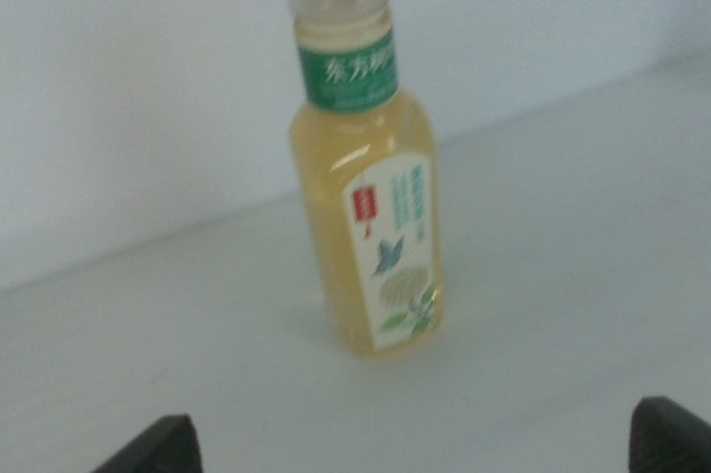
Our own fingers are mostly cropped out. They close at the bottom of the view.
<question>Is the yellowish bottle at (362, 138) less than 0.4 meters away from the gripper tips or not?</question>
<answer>yes</answer>
